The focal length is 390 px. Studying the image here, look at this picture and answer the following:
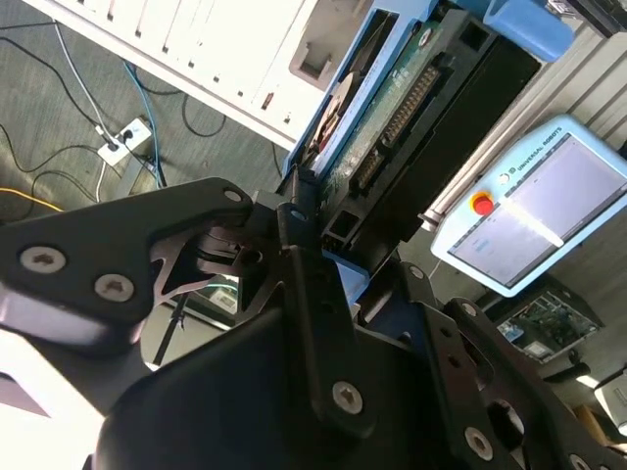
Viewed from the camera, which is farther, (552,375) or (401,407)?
(552,375)

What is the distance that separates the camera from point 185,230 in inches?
3.63

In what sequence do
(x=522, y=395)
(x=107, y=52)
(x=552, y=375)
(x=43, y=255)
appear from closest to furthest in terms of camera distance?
(x=43, y=255), (x=522, y=395), (x=107, y=52), (x=552, y=375)

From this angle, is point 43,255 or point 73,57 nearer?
point 43,255

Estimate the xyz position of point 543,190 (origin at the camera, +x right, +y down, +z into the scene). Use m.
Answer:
(0.375, -0.069, 0.624)

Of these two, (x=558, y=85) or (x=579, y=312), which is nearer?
(x=558, y=85)

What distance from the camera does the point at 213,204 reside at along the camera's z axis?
102mm

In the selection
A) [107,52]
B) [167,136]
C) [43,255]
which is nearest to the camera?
[43,255]

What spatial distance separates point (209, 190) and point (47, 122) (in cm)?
173.2

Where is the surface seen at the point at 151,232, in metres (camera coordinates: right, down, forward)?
(-0.035, 0.000, 0.084)

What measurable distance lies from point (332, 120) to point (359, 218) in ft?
0.227

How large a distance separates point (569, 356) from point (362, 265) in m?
2.529

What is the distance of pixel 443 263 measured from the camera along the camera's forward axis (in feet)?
5.938

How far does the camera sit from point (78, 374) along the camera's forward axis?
0.062m

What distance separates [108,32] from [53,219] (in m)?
0.593

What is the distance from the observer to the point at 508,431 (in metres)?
0.093

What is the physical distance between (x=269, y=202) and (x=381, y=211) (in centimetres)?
3.5

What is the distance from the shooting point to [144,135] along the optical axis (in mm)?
1471

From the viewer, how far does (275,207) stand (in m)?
0.120

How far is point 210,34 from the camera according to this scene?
54.2cm

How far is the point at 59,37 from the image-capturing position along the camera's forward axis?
1311 millimetres

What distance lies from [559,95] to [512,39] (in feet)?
1.973

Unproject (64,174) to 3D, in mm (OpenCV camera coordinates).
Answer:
(-1021, -241, 1588)
